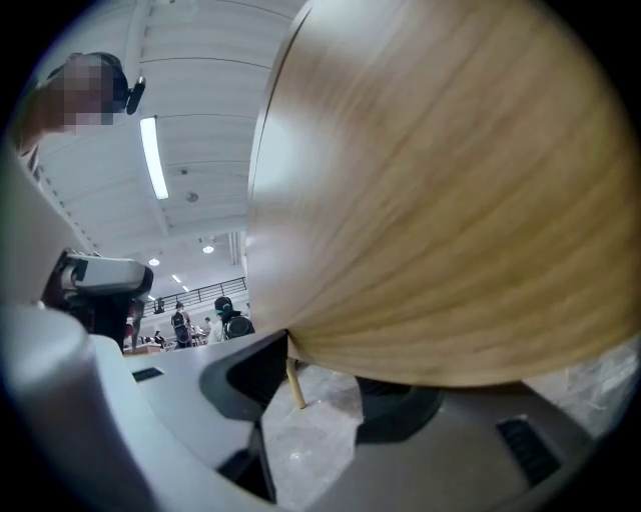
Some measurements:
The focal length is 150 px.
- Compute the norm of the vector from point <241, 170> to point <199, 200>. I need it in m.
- 0.997 m
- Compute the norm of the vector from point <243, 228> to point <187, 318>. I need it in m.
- 2.801 m
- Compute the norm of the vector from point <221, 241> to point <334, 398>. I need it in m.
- 8.001 m
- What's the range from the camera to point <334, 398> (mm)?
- 519 mm
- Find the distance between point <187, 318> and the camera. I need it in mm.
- 2963 mm
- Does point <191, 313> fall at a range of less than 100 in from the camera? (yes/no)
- no
